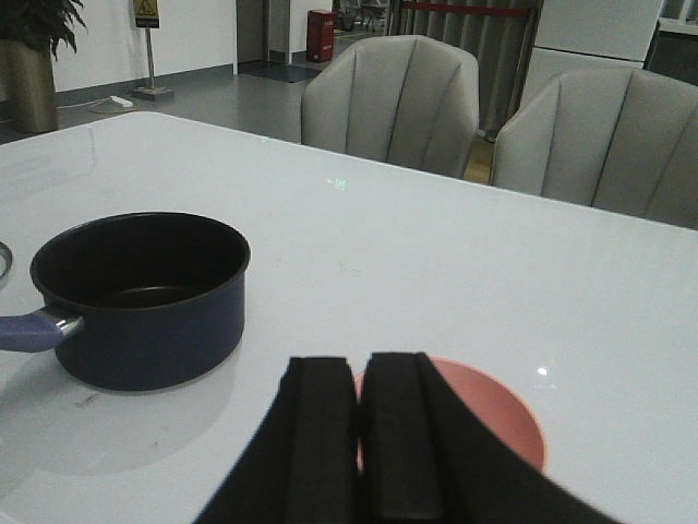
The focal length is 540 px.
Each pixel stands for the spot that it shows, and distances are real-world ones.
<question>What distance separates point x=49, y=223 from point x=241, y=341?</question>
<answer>349 mm</answer>
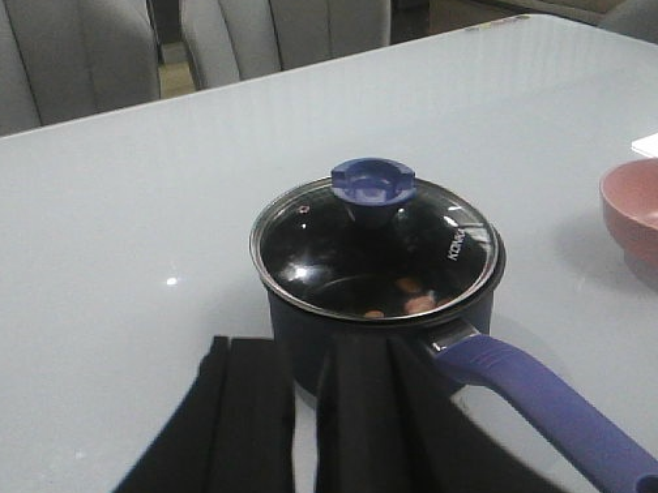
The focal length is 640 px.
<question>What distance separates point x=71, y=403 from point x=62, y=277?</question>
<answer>166 mm</answer>
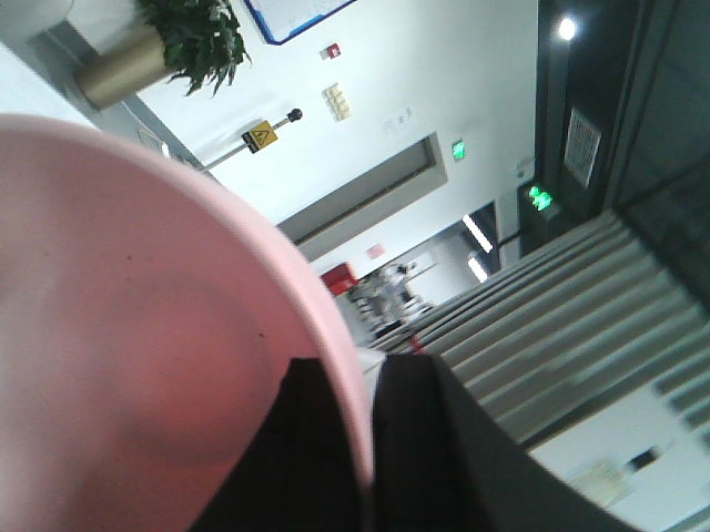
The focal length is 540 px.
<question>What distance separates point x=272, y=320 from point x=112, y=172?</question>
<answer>54 mm</answer>
